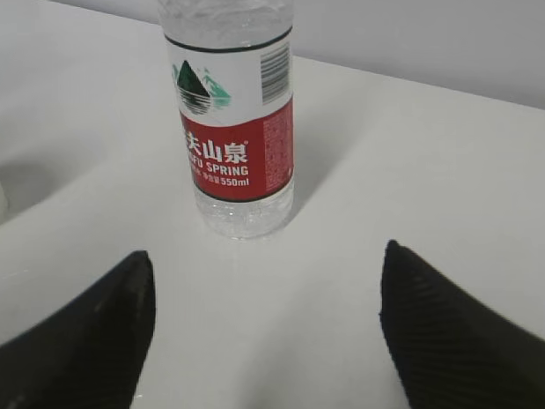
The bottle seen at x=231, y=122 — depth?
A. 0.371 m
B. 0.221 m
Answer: B. 0.221 m
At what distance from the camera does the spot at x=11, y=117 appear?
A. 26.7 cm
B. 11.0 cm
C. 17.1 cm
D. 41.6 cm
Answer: D. 41.6 cm
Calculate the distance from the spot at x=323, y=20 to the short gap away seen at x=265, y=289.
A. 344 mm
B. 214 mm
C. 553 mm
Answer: A. 344 mm
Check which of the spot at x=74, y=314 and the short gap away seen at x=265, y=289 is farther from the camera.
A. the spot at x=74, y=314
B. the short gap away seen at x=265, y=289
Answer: B. the short gap away seen at x=265, y=289
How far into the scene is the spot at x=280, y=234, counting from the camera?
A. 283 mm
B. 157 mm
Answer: A. 283 mm
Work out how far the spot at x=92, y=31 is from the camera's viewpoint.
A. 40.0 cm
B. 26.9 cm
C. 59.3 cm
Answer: C. 59.3 cm
